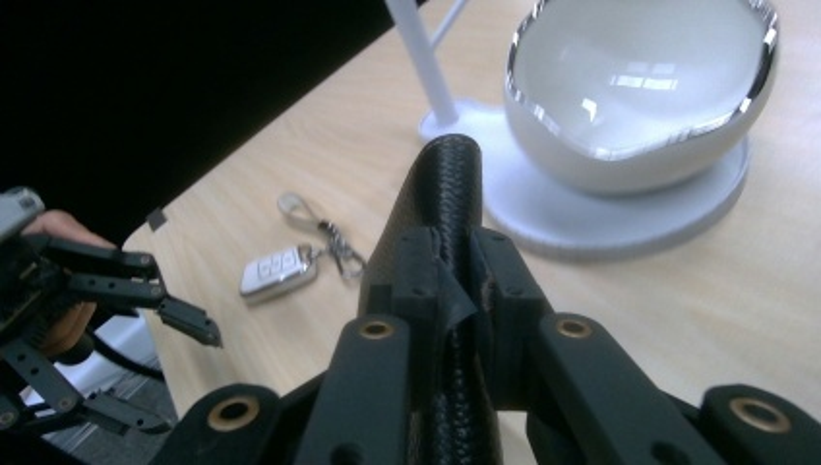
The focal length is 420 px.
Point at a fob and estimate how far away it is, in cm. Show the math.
Pixel: (283, 270)
Edges: (240, 285), (314, 261)
Span in the image = √((314 - 240)² + (285 - 261)²) = 78 px
Real span ≈ 6.5 cm
Distance = focal length · real span / span in the image = 420 · 6.5 / 78 = 35.0 cm
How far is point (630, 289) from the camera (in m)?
0.234
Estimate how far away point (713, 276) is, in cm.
22.2
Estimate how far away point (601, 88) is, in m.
0.258
